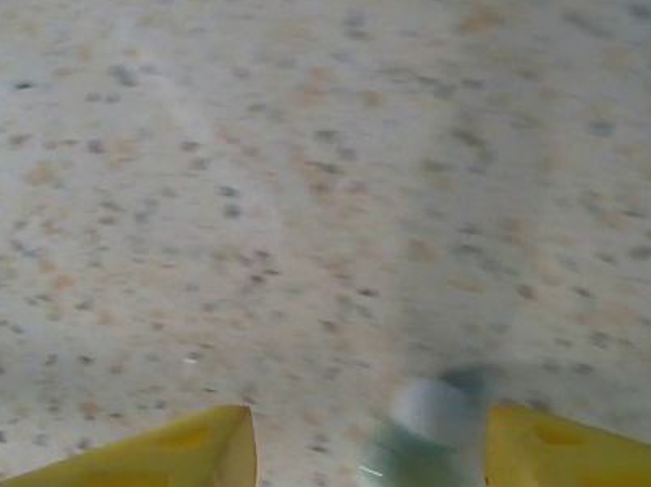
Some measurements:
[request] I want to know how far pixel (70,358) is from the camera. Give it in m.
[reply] Around 0.130m
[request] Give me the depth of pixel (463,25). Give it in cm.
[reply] Around 9.2cm
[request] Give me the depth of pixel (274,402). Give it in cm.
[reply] Around 12.1cm
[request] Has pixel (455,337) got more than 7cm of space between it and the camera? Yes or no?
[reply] Yes
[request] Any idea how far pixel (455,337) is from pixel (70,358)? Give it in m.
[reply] Around 0.076m
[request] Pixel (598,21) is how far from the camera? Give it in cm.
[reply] Around 8.8cm
